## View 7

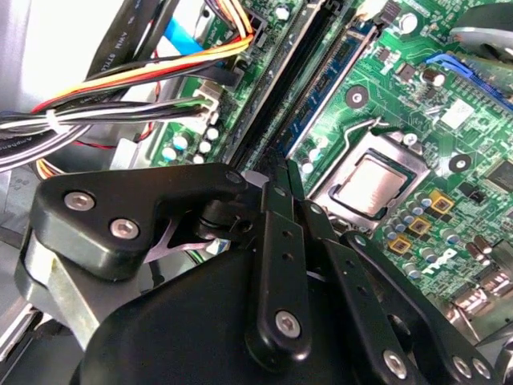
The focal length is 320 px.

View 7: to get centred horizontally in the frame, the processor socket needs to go left.
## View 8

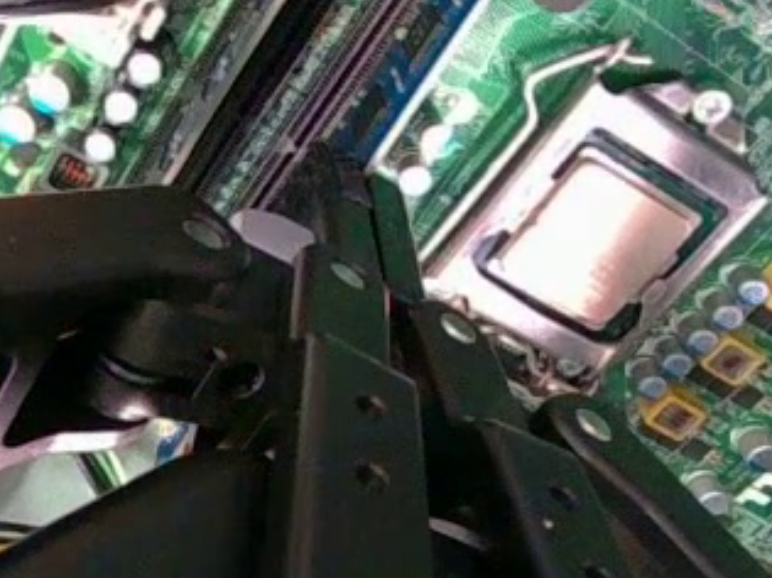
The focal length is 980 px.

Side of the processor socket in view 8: right.
